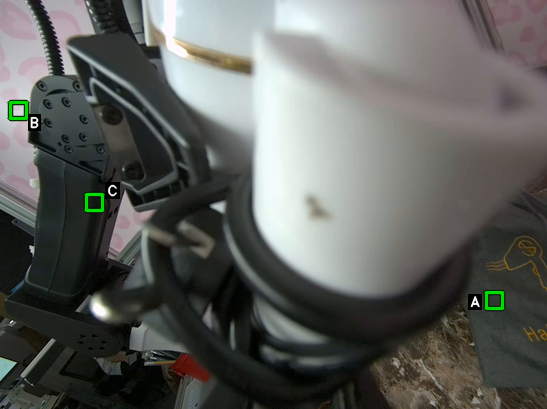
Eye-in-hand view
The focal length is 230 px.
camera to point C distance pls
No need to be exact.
22 cm.
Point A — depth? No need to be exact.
26 cm.
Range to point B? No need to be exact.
50 cm.
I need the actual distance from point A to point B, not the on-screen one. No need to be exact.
86 cm.
